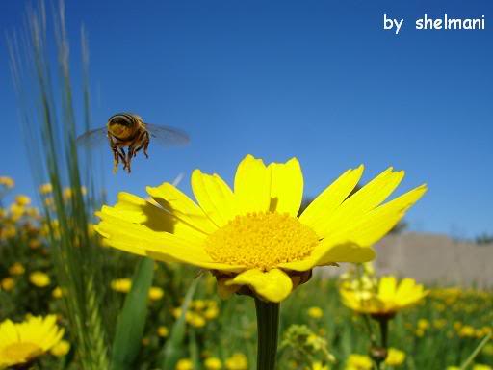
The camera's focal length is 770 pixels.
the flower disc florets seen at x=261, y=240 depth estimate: 11 cm
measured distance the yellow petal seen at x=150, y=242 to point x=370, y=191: 3 cm
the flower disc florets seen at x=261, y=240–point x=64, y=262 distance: 4 cm
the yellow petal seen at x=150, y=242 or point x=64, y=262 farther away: Point x=64, y=262
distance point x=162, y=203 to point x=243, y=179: 2 cm
